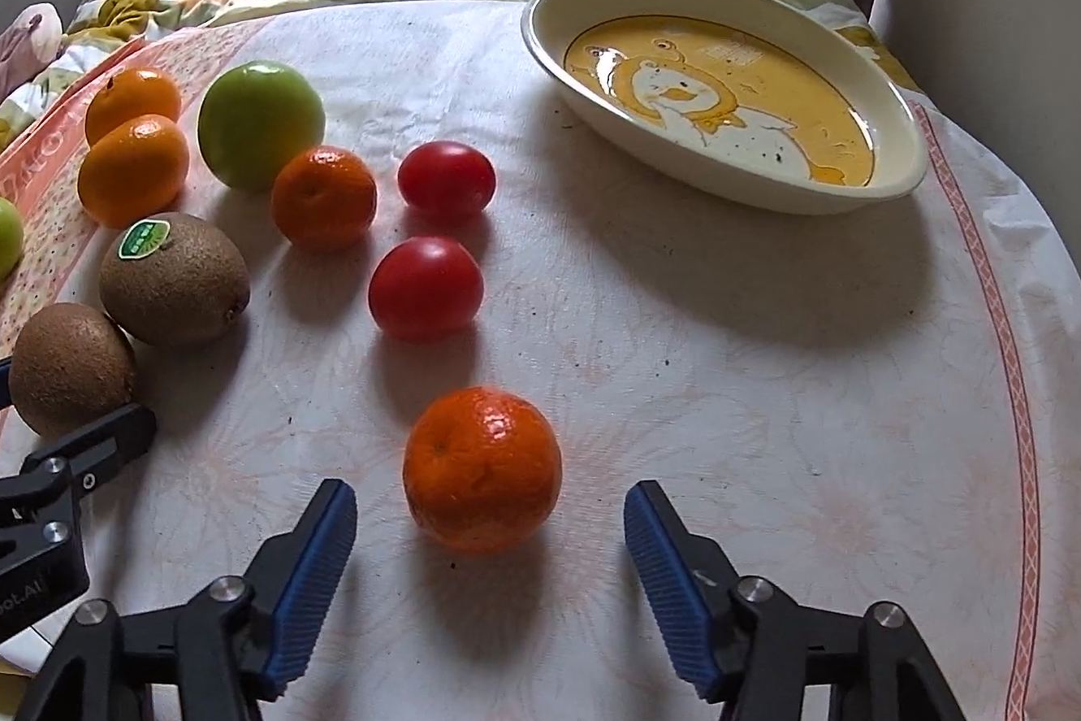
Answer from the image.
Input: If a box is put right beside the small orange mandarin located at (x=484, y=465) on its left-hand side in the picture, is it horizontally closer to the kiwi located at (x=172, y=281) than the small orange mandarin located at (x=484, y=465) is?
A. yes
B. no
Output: A
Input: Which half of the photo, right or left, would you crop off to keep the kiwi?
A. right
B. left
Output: A
